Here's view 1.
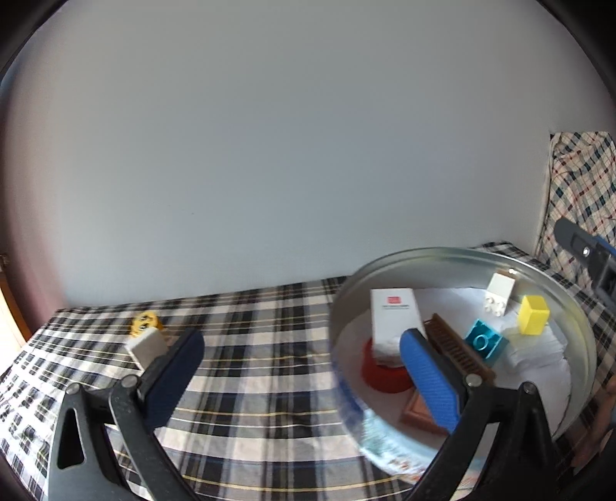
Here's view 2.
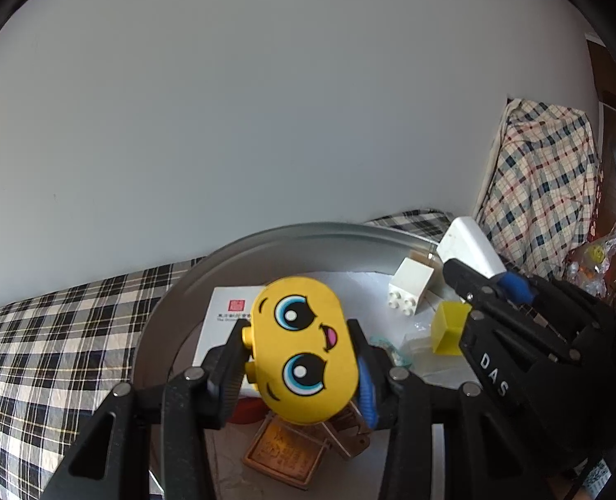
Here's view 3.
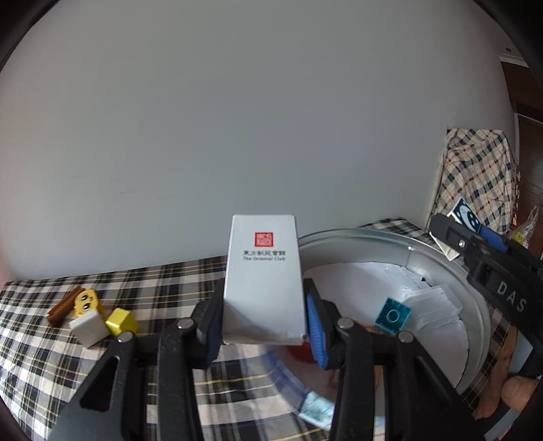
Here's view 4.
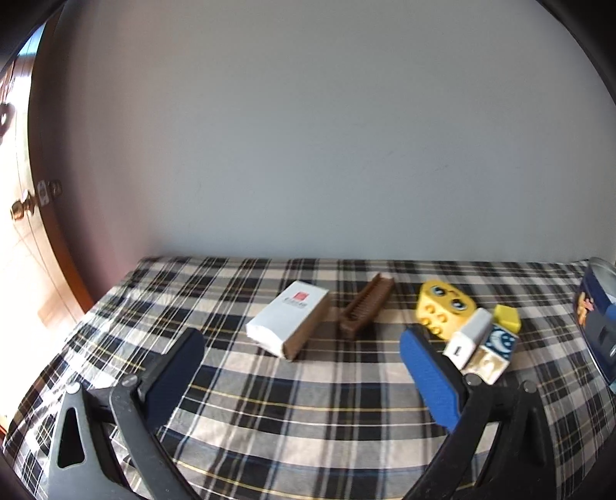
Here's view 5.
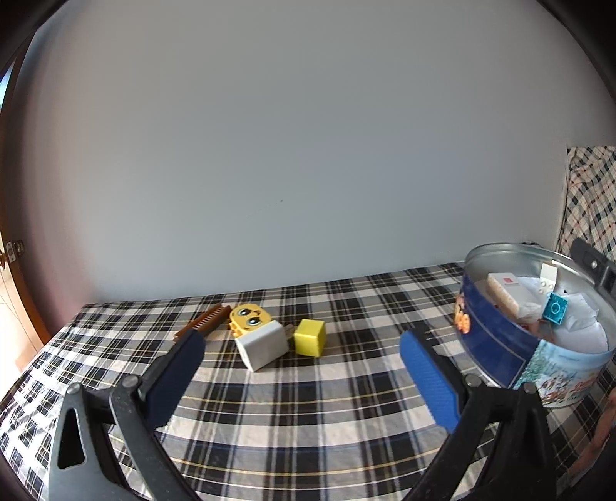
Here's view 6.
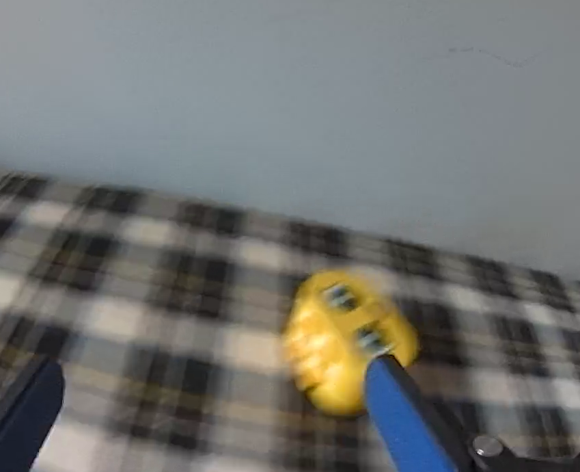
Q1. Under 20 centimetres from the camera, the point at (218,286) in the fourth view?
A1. no

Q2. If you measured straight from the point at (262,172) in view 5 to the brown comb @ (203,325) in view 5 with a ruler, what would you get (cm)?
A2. ~23.6 centimetres

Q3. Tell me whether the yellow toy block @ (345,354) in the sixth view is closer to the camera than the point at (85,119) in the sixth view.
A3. yes

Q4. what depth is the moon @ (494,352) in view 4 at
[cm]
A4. Around 12.7 centimetres.

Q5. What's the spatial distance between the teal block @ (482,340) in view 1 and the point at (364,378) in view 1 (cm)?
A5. It's about 10.6 centimetres.

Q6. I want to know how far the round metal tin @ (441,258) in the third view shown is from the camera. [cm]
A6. I'd estimate 20.7 centimetres.

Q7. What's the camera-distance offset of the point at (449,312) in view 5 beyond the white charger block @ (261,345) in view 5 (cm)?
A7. 3.9 centimetres behind.

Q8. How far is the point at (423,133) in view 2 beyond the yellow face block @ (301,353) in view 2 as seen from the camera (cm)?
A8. Close to 27.4 centimetres.

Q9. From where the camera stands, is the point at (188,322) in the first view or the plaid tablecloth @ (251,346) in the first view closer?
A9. The plaid tablecloth @ (251,346) in the first view is the nearer one.

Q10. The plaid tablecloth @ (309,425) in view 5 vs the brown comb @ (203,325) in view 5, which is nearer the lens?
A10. Closer: the plaid tablecloth

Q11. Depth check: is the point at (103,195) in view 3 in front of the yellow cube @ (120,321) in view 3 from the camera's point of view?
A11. no

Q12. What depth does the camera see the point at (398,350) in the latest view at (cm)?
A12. The camera is 16.9 centimetres from the point at (398,350) in the latest view.

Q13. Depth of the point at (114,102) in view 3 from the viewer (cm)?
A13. Its depth is about 21.9 centimetres.

